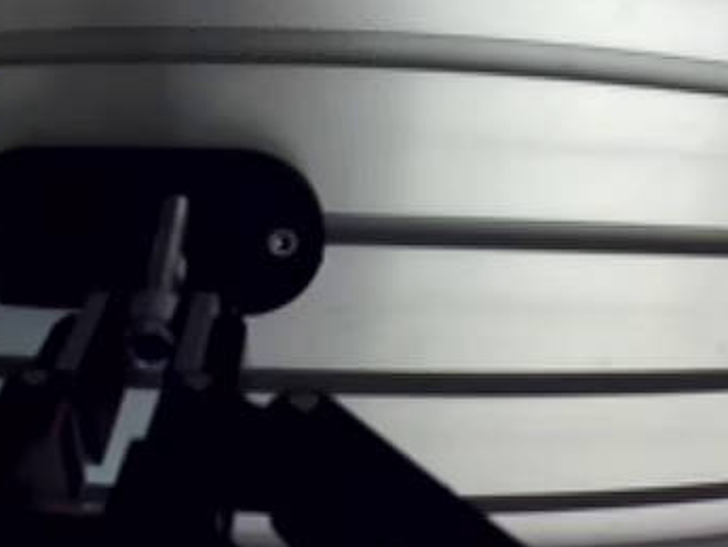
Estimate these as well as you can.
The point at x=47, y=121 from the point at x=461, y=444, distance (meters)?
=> 0.160 metres
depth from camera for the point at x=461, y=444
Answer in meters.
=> 0.257 metres
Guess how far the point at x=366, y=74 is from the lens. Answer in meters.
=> 0.205 metres
